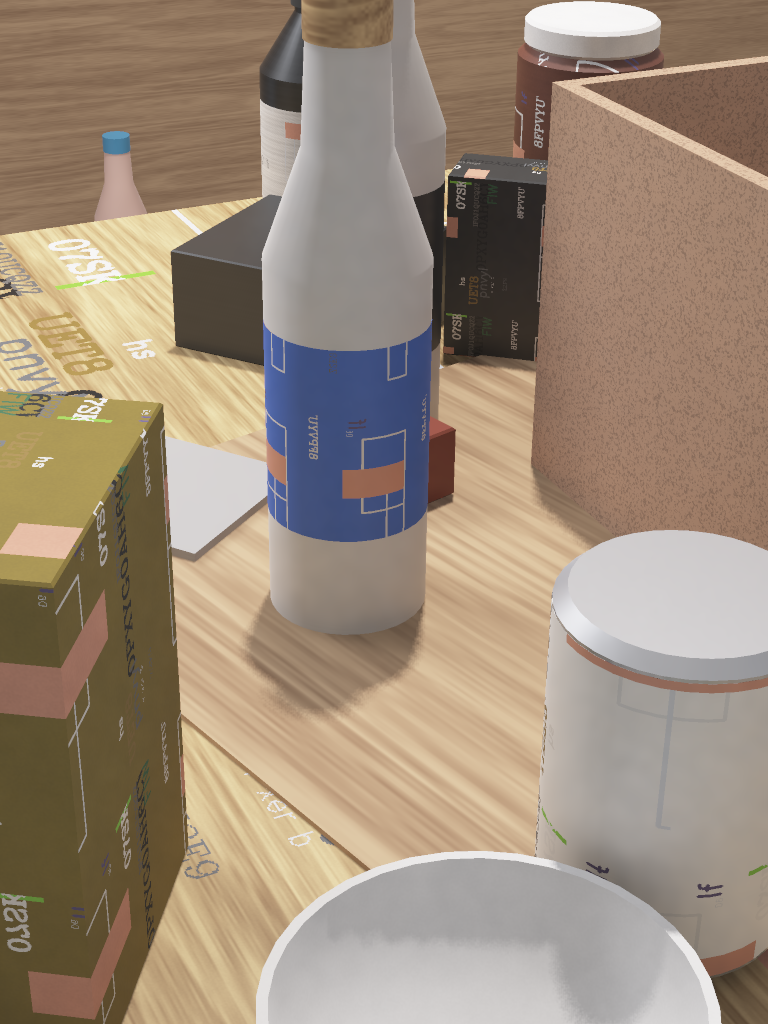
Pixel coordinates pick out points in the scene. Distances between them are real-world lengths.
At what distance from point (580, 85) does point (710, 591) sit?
288 millimetres

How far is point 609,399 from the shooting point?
701mm

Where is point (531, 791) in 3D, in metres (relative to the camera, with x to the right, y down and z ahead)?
(0.048, 0.091, 0.572)

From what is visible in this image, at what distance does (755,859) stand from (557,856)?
55 mm

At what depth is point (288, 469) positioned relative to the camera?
0.63 m

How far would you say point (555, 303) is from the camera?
0.73 metres

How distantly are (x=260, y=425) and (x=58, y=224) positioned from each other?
2.51 m

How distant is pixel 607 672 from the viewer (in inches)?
17.79

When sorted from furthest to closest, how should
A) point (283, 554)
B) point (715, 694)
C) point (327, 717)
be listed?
point (283, 554)
point (327, 717)
point (715, 694)

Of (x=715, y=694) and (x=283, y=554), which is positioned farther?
(x=283, y=554)

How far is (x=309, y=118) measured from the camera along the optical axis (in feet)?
1.90

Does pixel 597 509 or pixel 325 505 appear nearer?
pixel 325 505

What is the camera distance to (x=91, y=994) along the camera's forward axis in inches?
17.73

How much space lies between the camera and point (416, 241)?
1.958 ft

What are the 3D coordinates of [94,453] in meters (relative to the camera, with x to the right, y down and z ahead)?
(-0.074, -0.015, 0.447)

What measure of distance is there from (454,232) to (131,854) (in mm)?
449

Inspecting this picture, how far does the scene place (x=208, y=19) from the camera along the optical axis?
10.331ft
